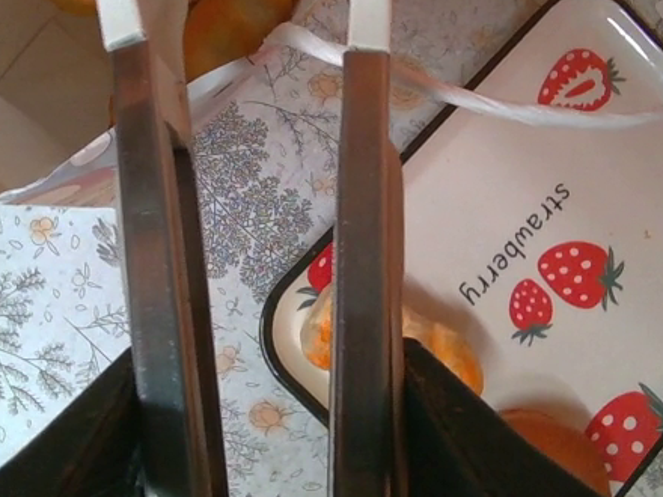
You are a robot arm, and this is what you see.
Relative to the round brown bun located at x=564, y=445, is a leftward gripper move in the camera view a move away from or toward it?
away from
Does a rightward nudge carry the round brown bun toward the centre or away from the centre of the image?
away from the centre
